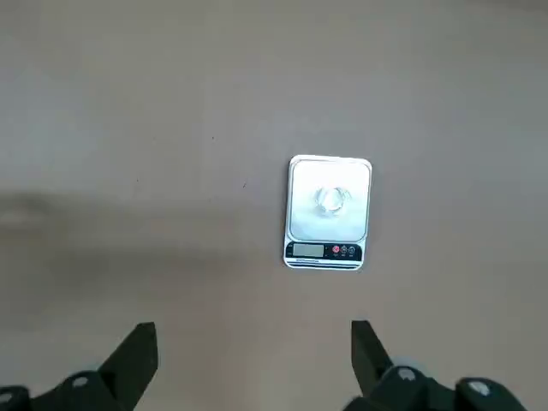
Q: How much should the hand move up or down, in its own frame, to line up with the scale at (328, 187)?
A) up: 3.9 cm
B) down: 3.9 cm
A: A)
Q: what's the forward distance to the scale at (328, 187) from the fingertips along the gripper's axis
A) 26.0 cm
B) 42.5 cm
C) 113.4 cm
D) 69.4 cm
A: B)
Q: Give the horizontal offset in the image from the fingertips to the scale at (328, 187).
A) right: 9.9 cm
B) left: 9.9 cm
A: A)
